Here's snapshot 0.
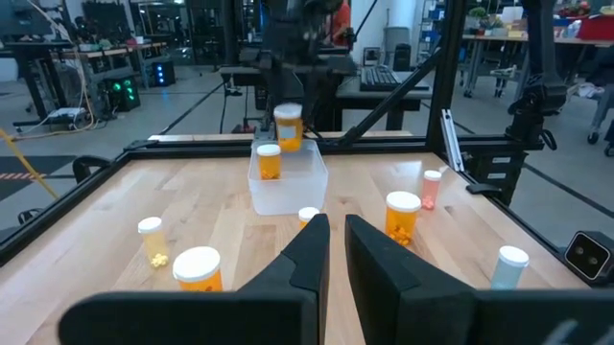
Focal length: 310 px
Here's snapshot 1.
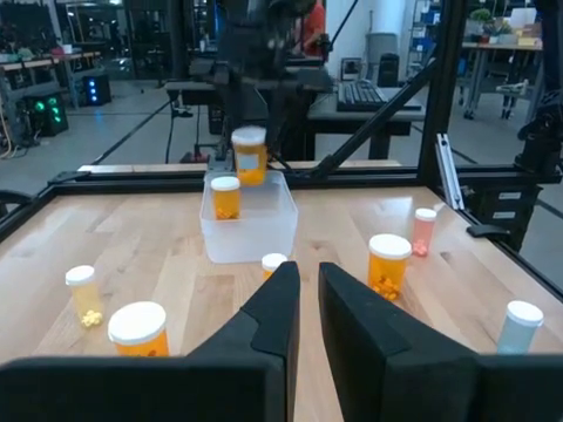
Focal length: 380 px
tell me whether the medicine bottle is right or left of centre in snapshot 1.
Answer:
Right.
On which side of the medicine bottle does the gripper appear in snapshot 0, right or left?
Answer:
Left.
